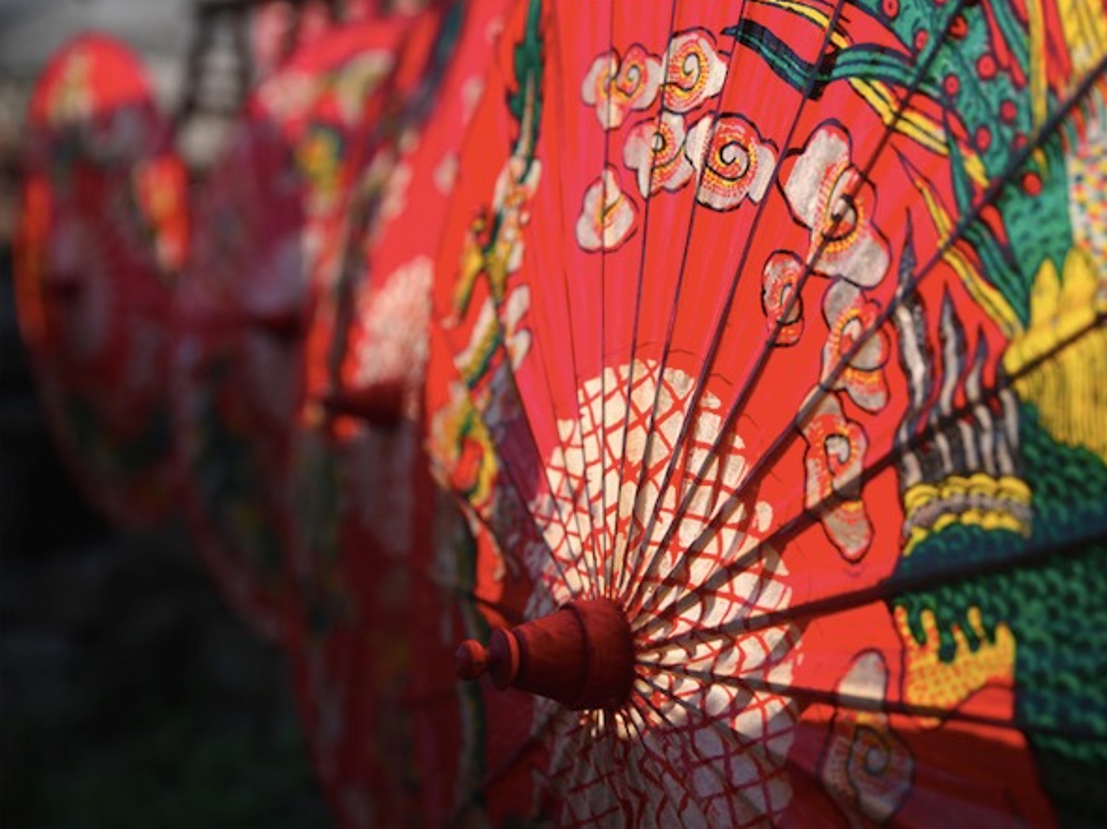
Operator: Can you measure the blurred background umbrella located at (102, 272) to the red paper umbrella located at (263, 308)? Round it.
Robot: I'd say 102 centimetres.
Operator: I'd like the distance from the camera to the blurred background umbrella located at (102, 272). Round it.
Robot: The depth is 374 centimetres.
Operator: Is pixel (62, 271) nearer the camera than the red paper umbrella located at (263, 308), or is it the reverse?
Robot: Should be the red paper umbrella located at (263, 308).
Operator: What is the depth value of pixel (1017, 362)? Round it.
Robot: Pixel (1017, 362) sits about 133 centimetres away.
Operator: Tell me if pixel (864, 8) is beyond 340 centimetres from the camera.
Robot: Nope.
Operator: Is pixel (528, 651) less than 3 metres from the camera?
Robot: Yep.
